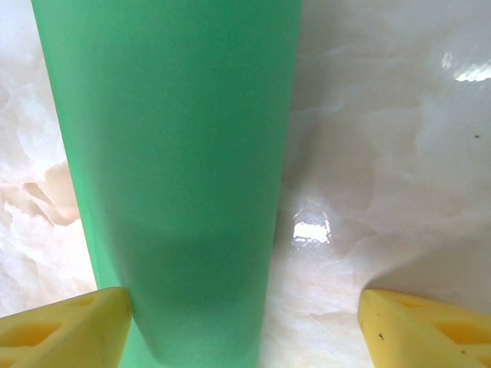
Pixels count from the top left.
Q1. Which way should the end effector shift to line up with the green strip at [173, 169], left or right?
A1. That's left.

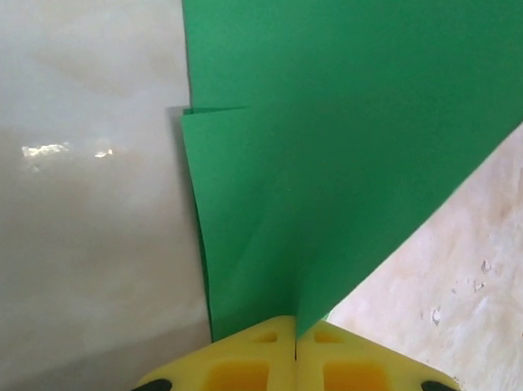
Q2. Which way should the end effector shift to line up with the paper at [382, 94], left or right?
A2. That's right.

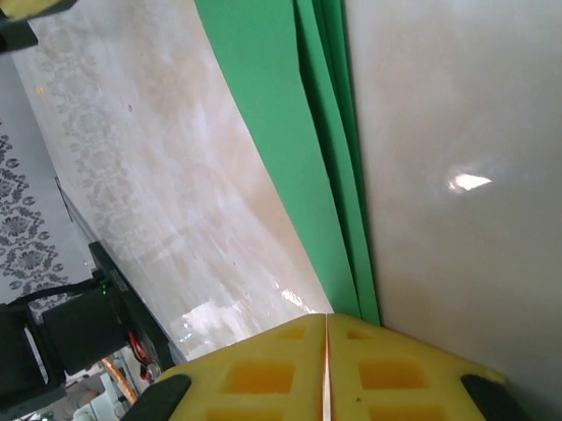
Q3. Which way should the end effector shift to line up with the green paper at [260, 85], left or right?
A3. That's left.

